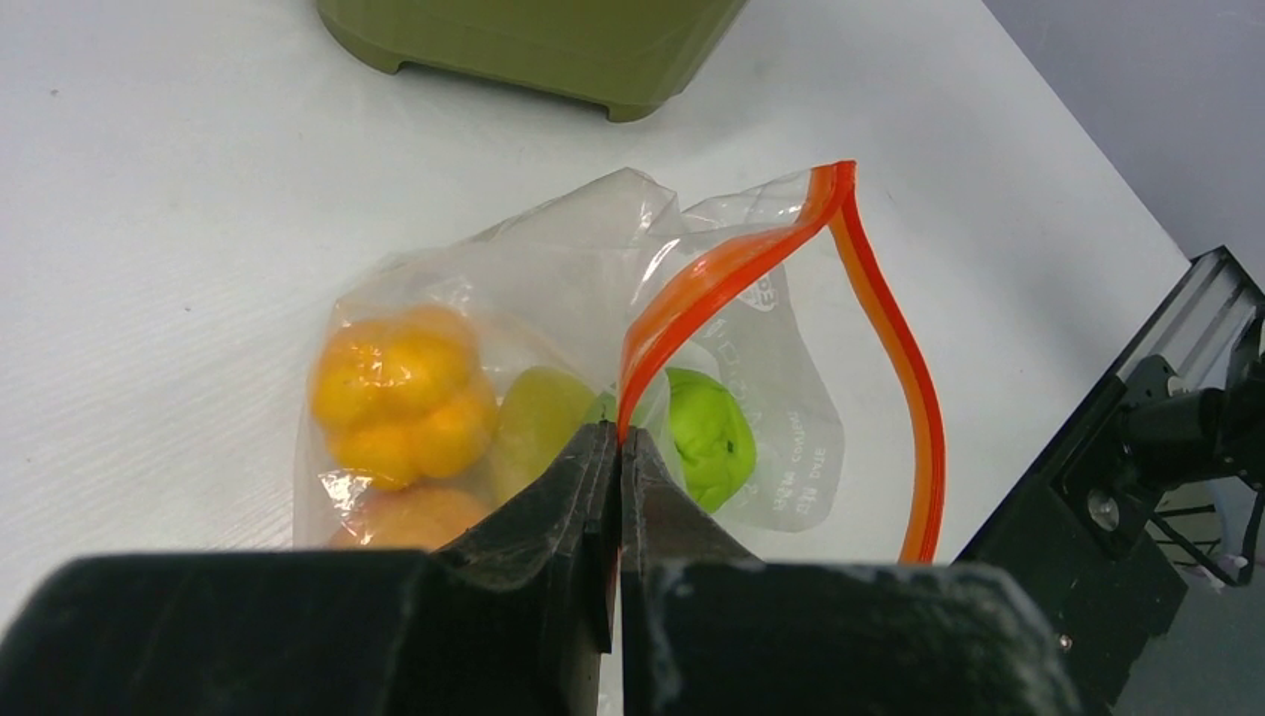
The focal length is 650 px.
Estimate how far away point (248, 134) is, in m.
0.33
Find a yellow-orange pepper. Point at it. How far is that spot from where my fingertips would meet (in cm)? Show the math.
Where the fingertips would meet: at (620, 437), depth ≈ 14.9 cm
Yellow-orange pepper: at (402, 388), depth ≈ 25.2 cm
Forward = object depth − fingertip depth = 25.2 − 14.9 = 10.3 cm
Right of the fingertips ≈ -8.9 cm
Down from the fingertips ≈ -0.8 cm
Straight-line distance = √(forward² + right² + down²) = √(10.3² + (-8.9)² + (-0.8)²) = 13.6 cm
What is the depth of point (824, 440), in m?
0.38
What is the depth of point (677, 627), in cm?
3.2
